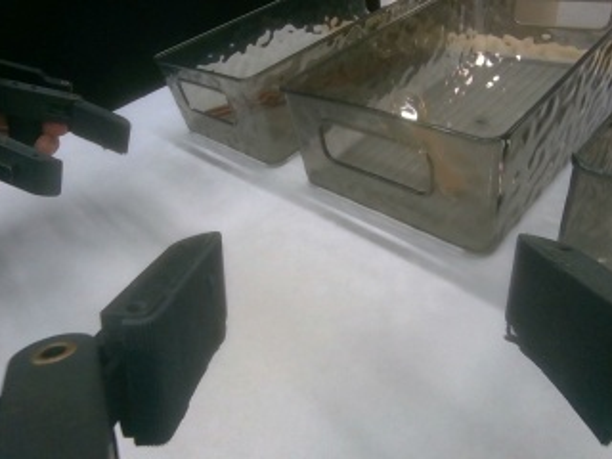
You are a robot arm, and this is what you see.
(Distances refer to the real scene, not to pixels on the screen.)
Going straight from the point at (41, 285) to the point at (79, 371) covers 28.6cm.
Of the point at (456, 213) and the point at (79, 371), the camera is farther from the point at (456, 213).
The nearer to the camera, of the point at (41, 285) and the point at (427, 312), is the point at (427, 312).
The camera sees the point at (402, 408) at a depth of 17.8cm.
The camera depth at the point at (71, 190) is 39.5cm.
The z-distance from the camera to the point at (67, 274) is 30.2cm.
